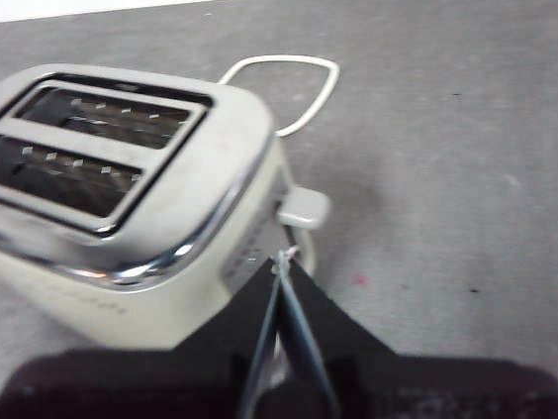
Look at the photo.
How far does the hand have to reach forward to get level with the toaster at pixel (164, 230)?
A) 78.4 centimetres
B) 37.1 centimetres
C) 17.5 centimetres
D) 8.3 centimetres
D)

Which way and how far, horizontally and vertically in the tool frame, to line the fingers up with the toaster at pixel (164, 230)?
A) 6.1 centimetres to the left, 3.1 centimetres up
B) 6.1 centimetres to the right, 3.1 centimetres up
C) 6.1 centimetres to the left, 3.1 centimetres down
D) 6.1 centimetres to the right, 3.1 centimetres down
C)

